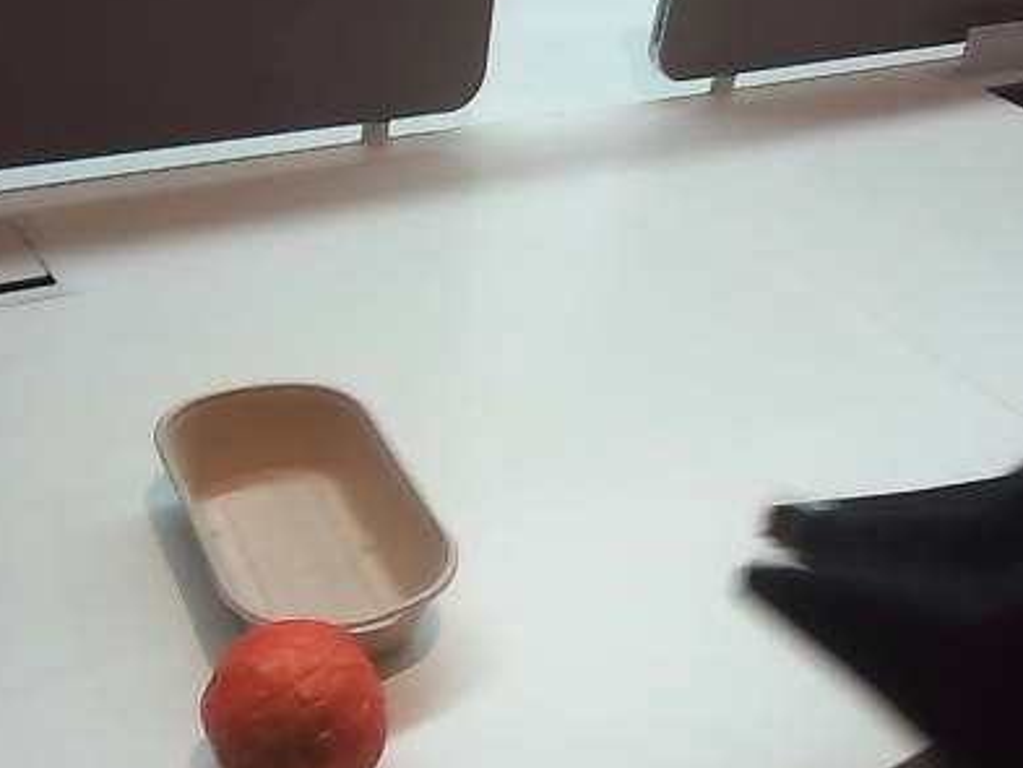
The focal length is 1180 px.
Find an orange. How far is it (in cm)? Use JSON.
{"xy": [292, 696], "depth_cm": 45.3}
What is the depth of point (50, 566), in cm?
58.5
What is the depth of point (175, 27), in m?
0.837
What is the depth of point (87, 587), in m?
0.577
